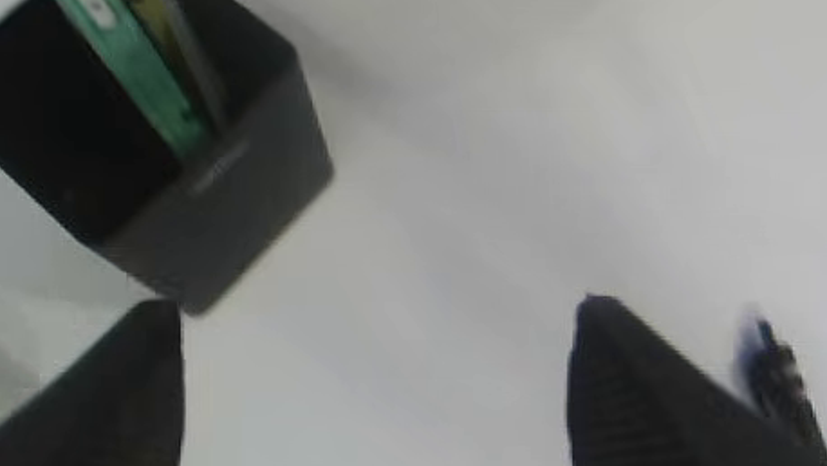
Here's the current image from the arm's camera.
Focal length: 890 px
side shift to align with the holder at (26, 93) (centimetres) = left by 9.9
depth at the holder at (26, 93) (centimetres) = 25.6
